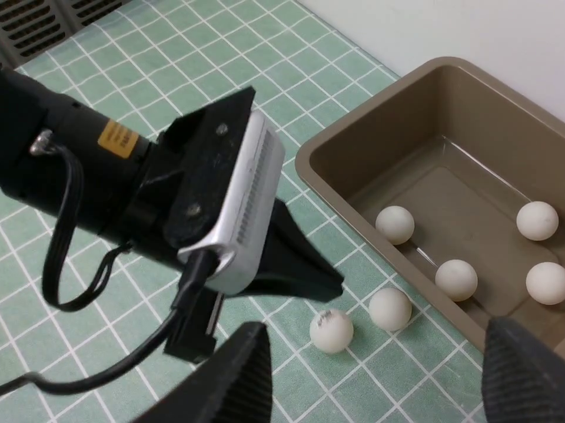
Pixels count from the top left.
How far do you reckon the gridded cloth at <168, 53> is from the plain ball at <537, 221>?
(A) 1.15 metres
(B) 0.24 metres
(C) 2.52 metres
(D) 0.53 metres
D
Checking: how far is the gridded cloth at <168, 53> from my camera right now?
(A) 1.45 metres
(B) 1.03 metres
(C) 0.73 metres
C
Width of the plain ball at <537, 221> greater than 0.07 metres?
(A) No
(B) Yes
A
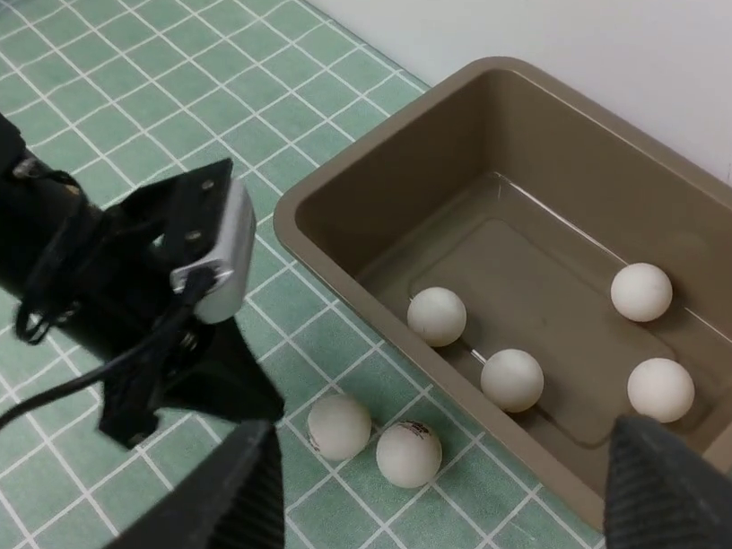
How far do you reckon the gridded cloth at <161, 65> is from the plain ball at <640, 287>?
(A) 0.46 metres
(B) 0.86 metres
A
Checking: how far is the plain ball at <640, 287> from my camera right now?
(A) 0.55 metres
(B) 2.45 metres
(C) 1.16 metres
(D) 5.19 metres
A
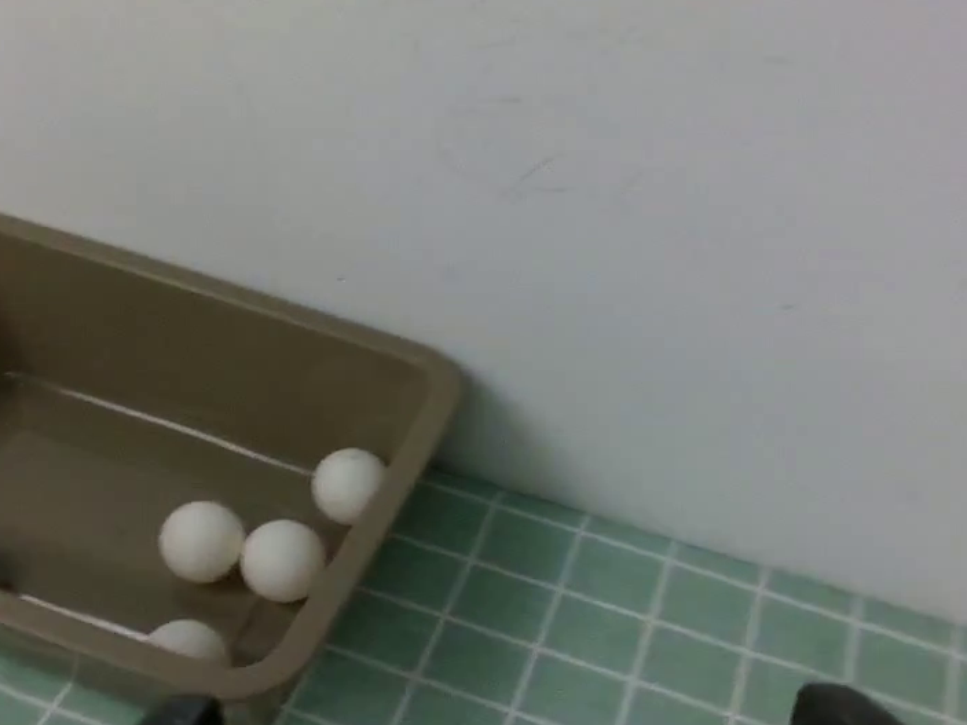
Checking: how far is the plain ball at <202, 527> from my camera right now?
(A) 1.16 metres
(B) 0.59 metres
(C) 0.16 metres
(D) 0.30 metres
B
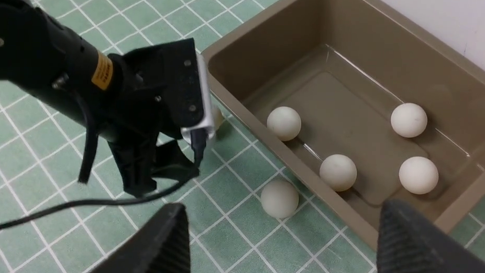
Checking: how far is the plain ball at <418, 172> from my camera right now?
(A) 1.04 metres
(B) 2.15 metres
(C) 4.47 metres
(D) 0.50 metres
D
